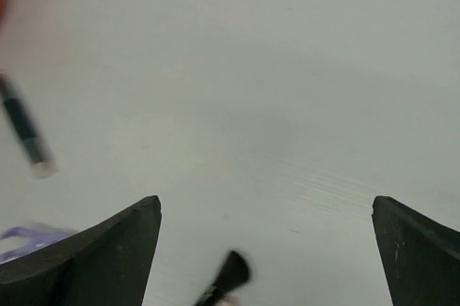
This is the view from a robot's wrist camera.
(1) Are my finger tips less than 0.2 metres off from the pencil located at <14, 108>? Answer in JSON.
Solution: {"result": false}
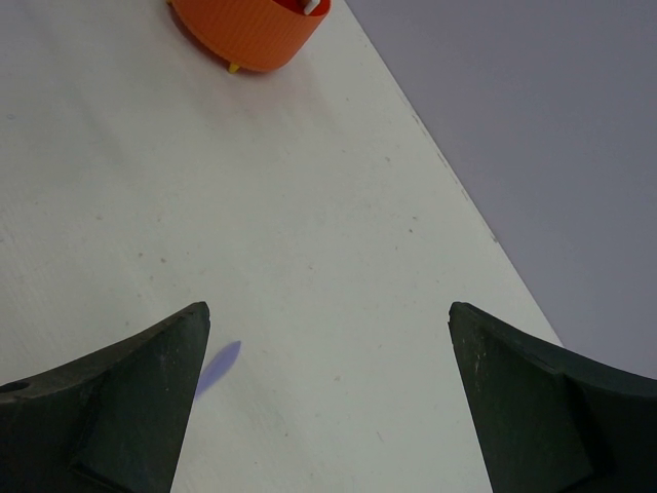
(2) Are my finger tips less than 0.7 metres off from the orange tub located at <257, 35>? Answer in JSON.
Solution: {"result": true}
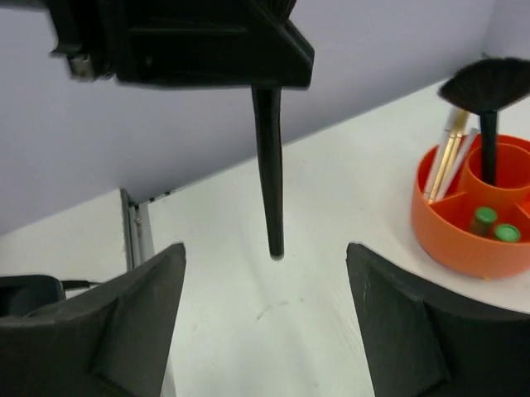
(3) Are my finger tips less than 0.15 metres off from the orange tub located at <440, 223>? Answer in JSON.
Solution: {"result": false}
